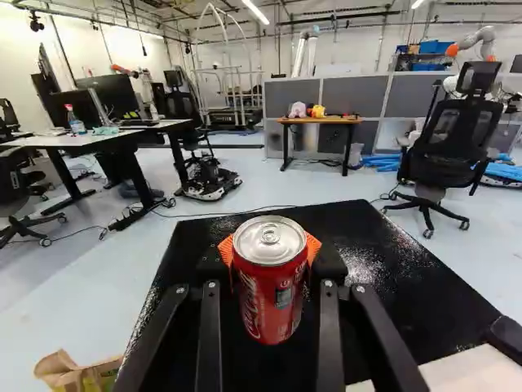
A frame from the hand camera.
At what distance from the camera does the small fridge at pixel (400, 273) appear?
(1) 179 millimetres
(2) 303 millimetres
2
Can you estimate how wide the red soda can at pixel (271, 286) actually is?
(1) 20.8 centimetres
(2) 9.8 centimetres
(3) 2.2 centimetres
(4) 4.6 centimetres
4
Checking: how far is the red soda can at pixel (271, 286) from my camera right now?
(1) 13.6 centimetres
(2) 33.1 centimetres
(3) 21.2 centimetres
1
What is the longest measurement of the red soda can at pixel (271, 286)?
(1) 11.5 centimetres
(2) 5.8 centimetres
1
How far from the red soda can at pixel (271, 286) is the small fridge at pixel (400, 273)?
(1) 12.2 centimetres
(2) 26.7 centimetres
2
